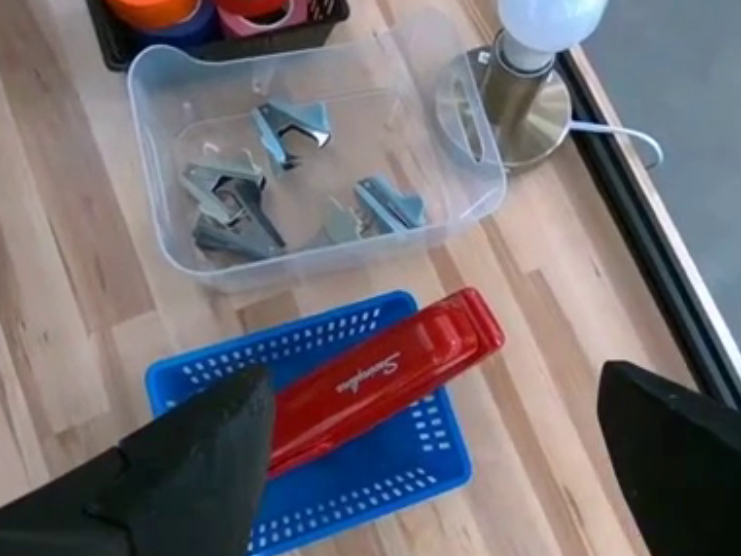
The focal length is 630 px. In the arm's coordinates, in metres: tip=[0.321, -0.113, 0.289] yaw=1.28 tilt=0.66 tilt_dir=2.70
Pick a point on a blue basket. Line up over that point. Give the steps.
Blue basket: at (337, 494)
Where the gripper would land: (357, 441)
Error right in the image ≈ -0.008 m
Error up in the image ≈ -0.029 m
Image right, in the arm's axes = (cos(yaw), sin(yaw)) = (cos(1.28), sin(1.28)) = (0.287, 0.958)
Image up, in the arm's axes = (-sin(yaw), cos(yaw)) = (-0.958, 0.287)
Move = error right × image right + error up × image up = -0.008 × (0.287, 0.958) + (-0.029) × (-0.958, 0.287) = (0.025, -0.016) m
Target = tip + move = (0.321, -0.113) + (0.025, -0.016) = (0.346, -0.129) m
Distance to move = √(0.025² + (-0.016)²) = 0.030 m
Lined up before the move (within 0.02 m)? 0.030 ≥ 0.02, so no
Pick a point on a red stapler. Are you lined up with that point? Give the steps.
Red stapler: at (386, 380)
Where the gripper would land: (357, 441)
Error right in the image ≈ 0.010 m
Error up in the image ≈ 0.026 m
Image right, in the arm's axes = (cos(yaw), sin(yaw)) = (cos(1.28), sin(1.28)) = (0.287, 0.958)
Image up, in the arm's axes = (-sin(yaw), cos(yaw)) = (-0.958, 0.287)
Move = error right × image right + error up × image up = 0.010 × (0.287, 0.958) + 0.026 × (-0.958, 0.287) = (-0.022, 0.017) m
Target = tip + move = (0.321, -0.113) + (-0.022, 0.017) = (0.299, -0.096) m
Distance to move = √((-0.022)² + 0.017²) = 0.028 m
Lined up (within 0.02 m)? 0.028 ≥ 0.02, so no
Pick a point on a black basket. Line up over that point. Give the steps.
Black basket: at (317, 6)
Where the gripper would land: (357, 441)
Error right in the image ≈ -0.030 m
Error up in the image ≈ 0.295 m
Image right, in the arm's axes = (cos(yaw), sin(yaw)) = (cos(1.28), sin(1.28)) = (0.287, 0.958)
Image up, in the arm's axes = (-sin(yaw), cos(yaw)) = (-0.958, 0.287)
Move = error right × image right + error up × image up = -0.030 × (0.287, 0.958) + 0.295 × (-0.958, 0.287) = (-0.291, 0.056) m
Target = tip + move = (0.321, -0.113) + (-0.291, 0.056) = (0.030, -0.057) m
Distance to move = √((-0.291)² + 0.056²) = 0.296 m
Lined up before the move (within 0.02 m)? 0.296 ≥ 0.02, so no
